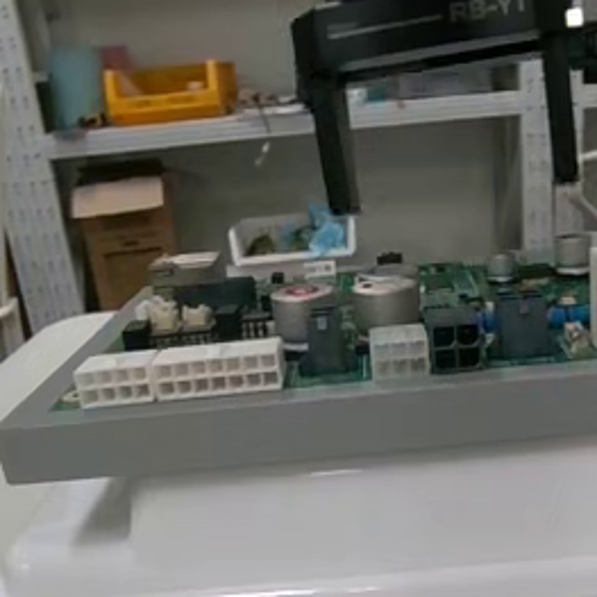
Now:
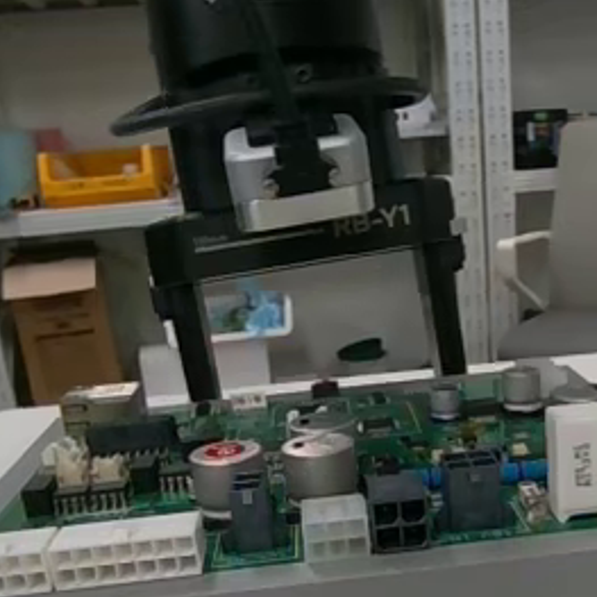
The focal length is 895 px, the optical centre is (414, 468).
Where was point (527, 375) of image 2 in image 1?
[579, 241]
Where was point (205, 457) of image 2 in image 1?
[284, 295]
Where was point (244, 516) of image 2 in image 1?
[319, 342]
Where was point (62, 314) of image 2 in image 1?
[130, 232]
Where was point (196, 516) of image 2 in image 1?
[277, 340]
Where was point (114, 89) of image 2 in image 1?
[179, 4]
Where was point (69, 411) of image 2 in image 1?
[157, 276]
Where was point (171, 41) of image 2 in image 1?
moved
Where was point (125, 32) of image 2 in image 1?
out of view
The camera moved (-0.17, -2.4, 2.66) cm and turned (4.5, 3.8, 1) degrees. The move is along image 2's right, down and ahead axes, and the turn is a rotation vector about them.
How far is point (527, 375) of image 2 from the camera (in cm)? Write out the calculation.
Match in image 1: (579, 241)
Lens distortion: small
Corrected for the turn = (579, 241) rotated by (-4.5, -3.8, -1) degrees = (513, 314)
Parallax in y = 314 - 375 = -61 px
Pixels from centre = 314 - 468 = -154 px
Depth = (focal length · move down - pixels from centre · move ahead) / parallax = (895 · (-2.4) - (-154) · 2.66) / (-61) = (-2148 - (-409.64)) / (-61) = -1738.36 / (-61) = 28.5 cm
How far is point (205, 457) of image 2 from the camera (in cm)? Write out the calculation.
Match in image 1: (284, 295)
Lens distortion: small
Corrected for the turn = (284, 295) rotated by (-4.5, -3.8, -1) degrees = (222, 368)
Parallax in y = 368 - 457 = -89 px
Pixels from centre = 368 - 468 = -100 px
Depth = (focal length · move down - pixels from centre · move ahead) / parallax = (895 · (-2.4) - (-100) · 2.66) / (-89) = (-2148 - (-266)) / (-89) = -1882 / (-89) = 21.1 cm
